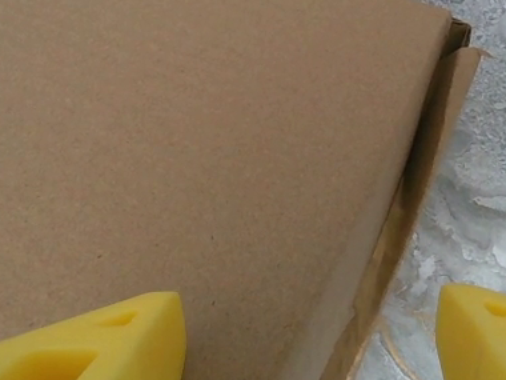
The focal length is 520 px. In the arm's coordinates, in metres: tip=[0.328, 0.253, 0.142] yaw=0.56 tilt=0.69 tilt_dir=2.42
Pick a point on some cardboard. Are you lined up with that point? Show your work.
Cardboard: pixel (125, 108)
Where the gripper would land if lowered vertically: (332, 297)
Error right in the image ≈ -0.058 m
Error up in the image ≈ 0.048 m
Image right, in the arm's axes = (cos(yaw), sin(yaw)) = (cos(0.56), sin(0.56)) = (0.847, 0.531)
Image up, in the arm's axes = (-sin(yaw), cos(yaw)) = (-0.531, 0.847)
Move = error right × image right + error up × image up = -0.058 × (0.847, 0.531) + 0.048 × (-0.531, 0.847) = (-0.075, 0.010) m
Goal = tip + move = (0.328, 0.253) + (-0.075, 0.010) = (0.253, 0.263) m
Distance to move = √((-0.075)² + 0.010²) = 0.076 m
Lined up (within 0.02 m)? 0.076 ≥ 0.02, so no
